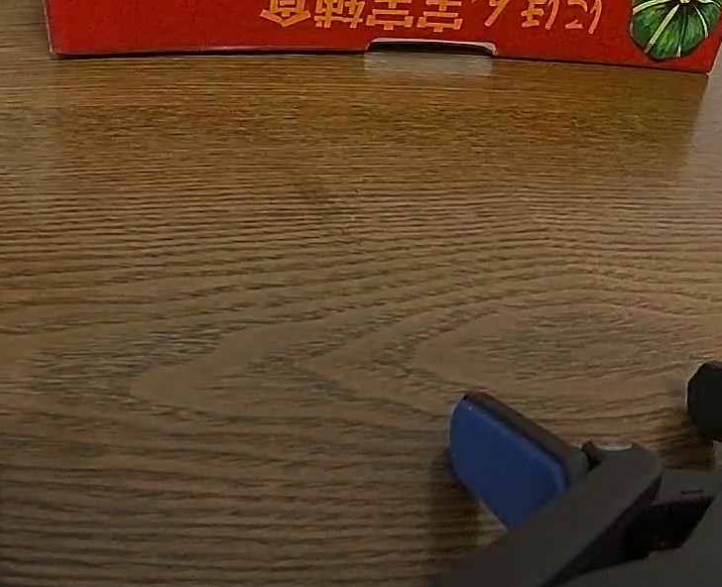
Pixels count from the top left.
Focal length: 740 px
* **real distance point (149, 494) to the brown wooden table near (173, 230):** 0.09m.
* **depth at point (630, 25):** 0.31m.
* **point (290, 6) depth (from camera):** 0.27m.
